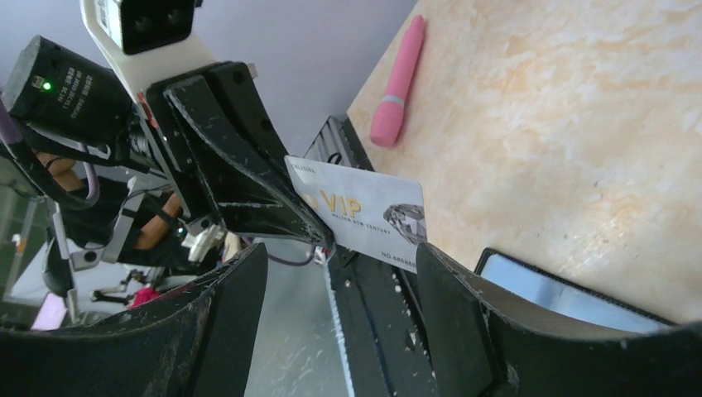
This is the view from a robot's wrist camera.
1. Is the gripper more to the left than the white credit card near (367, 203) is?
Yes.
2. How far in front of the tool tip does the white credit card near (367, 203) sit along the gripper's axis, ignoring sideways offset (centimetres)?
2.8
